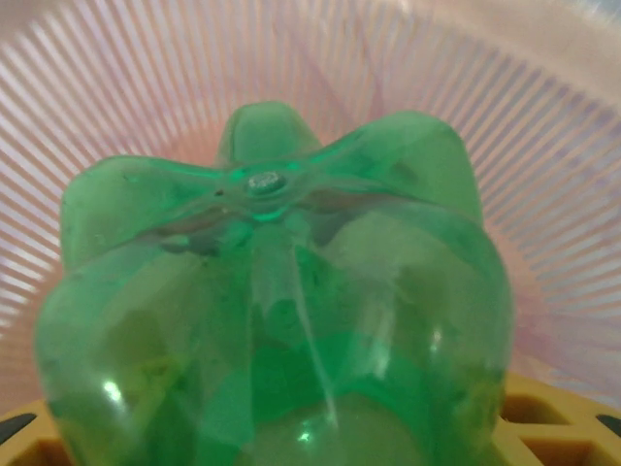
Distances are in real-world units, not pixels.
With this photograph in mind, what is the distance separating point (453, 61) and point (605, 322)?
123mm

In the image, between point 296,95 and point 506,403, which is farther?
point 296,95

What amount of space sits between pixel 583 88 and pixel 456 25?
48mm

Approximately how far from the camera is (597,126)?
13.4cm

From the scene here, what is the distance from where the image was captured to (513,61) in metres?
0.13

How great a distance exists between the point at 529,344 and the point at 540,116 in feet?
0.40

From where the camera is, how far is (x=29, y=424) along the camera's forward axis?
61 mm

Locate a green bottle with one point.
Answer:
(272, 291)

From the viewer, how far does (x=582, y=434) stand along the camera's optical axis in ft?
0.19

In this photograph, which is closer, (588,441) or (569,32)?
(588,441)

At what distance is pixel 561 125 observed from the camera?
5.55 inches

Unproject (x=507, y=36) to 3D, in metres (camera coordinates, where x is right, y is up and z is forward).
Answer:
(0.067, 0.067, 0.129)

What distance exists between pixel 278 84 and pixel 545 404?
169 millimetres

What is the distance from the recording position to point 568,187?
15.6cm

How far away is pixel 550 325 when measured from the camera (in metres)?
0.19

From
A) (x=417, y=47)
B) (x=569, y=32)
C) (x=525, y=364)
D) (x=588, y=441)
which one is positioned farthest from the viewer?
(x=525, y=364)

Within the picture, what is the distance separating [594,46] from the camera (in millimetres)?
118

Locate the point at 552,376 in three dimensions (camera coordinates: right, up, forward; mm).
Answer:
(116, -70, 183)
